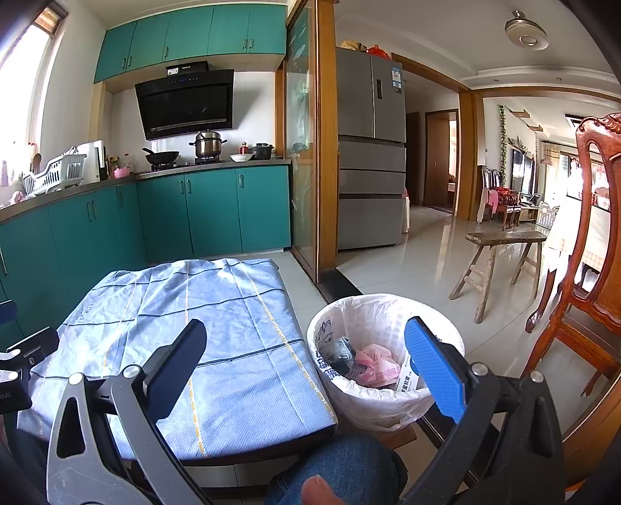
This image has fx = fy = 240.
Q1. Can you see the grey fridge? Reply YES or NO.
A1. YES

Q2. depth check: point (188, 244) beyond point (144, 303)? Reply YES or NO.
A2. YES

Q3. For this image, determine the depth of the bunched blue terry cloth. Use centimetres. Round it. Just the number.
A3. Bunched blue terry cloth not visible

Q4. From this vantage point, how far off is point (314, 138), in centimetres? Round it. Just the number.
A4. 133

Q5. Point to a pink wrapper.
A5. (374, 363)

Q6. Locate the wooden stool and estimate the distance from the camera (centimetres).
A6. (504, 239), 100 cm

